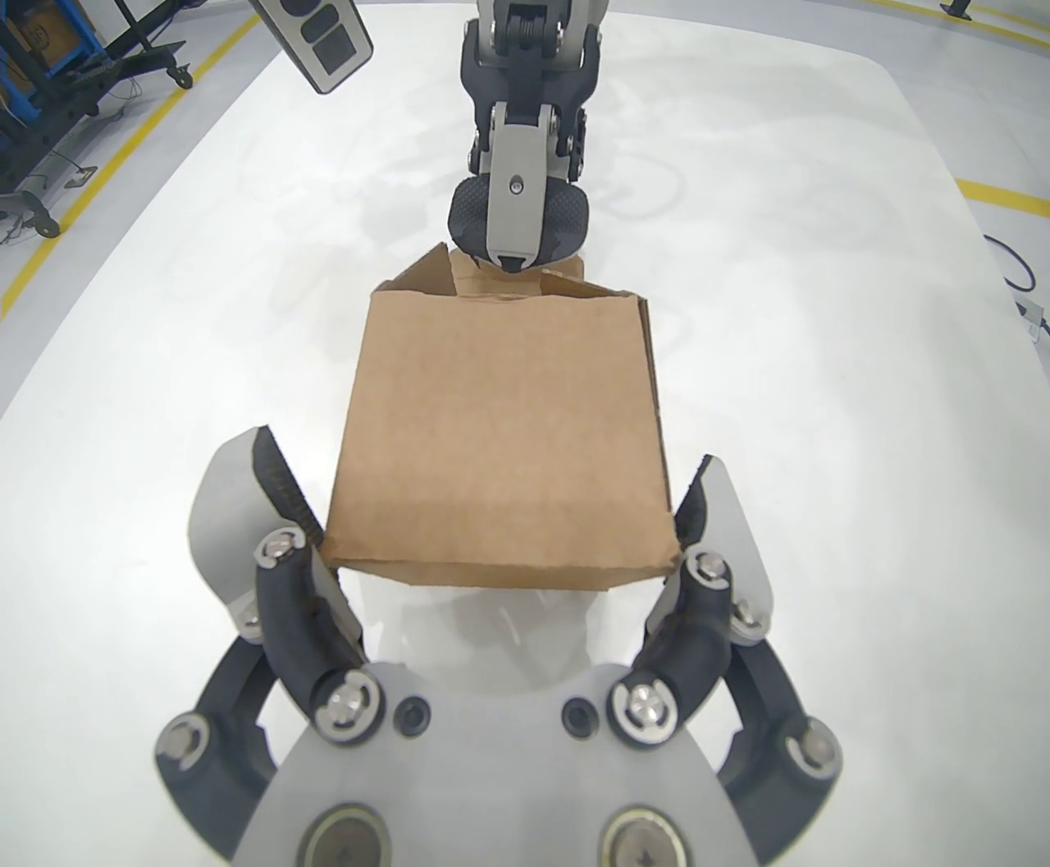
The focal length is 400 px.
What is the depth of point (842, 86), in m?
0.316
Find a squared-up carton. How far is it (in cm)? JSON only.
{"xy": [500, 427], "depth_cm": 10.0}
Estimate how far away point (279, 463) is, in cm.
10.0
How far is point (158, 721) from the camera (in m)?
0.141
